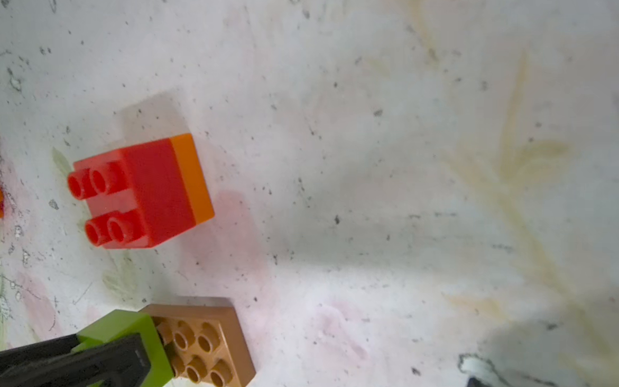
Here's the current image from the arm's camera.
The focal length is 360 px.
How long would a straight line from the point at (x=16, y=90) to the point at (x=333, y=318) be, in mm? 203
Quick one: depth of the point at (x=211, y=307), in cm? 15.6
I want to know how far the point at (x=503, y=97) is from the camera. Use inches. 3.2
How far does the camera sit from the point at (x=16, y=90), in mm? 197
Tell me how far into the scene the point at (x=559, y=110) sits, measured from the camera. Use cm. 7.6
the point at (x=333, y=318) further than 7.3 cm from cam yes
